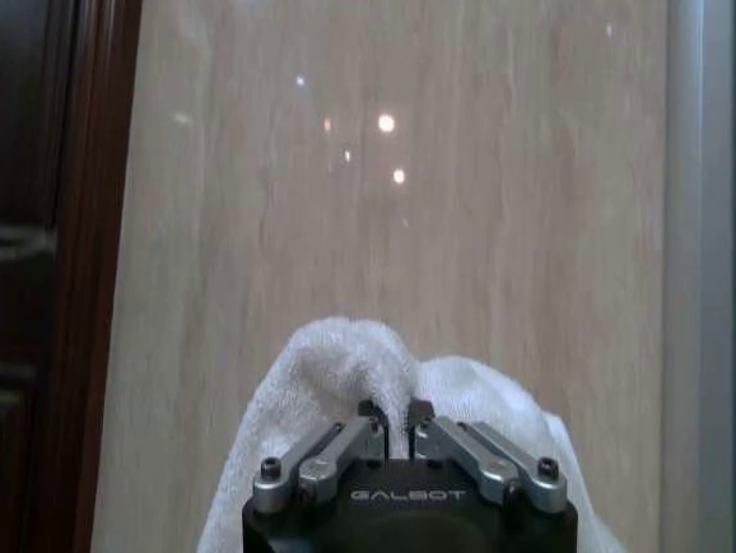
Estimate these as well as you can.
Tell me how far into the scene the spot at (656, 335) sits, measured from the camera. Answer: About 12.8 inches
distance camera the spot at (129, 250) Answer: About 15.8 inches
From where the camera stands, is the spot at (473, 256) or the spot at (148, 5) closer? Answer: The spot at (473, 256)
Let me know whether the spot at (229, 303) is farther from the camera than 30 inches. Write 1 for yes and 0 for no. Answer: 0
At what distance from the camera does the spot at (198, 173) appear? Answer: About 15.6 inches
